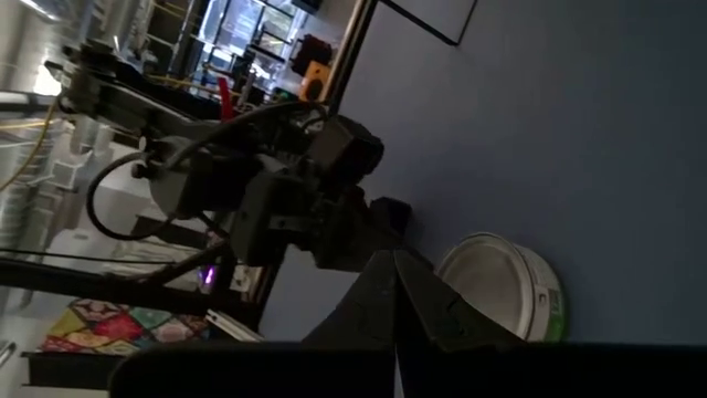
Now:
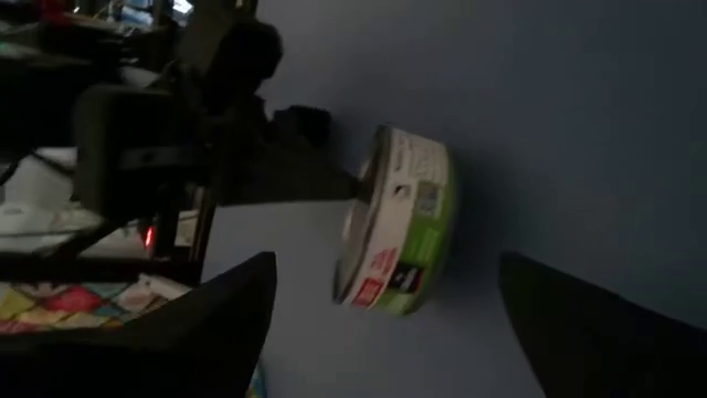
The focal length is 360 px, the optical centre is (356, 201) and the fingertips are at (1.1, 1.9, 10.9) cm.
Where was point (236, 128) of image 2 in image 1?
[343, 210]
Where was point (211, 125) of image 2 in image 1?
[322, 205]
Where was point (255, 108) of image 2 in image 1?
[358, 197]
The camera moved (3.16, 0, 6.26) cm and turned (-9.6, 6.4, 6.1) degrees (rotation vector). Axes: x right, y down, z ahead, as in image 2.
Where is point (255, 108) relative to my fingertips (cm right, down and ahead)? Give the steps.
Match in image 1: (358, 197)
Lens distortion: small
Corrected for the turn = (358, 197) rotated by (9.6, -6.4, -6.1) degrees = (314, 138)
Disparity in x = 314 - 255 = 59 px
Pixels from centre = 314 - 356 = -42 px
Depth = (focal length * move right - pixels from centre * move ahead) / disparity = (360 * 3.16 - (-42) * 6.26) / 59 = (1137.6 - (-262.92)) / 59 = 1400.52 / 59 = 23.7 cm
Right of the camera = (x - centre x) * depth / focal length = (255 - 356) * 23.7 / 360 = -6.6 cm
Down from the camera = (y - centre y) * depth / focal length = (108 - 201) * 23.7 / 360 = -6.1 cm
From the fingertips = (right, down, depth) - fingertips = (-6.6, -6.1, 23.7) - (1.1, 1.9, 10.9) = (-7.7, -8.0, 12.8) cm
Is that point where the fingertips would close? no
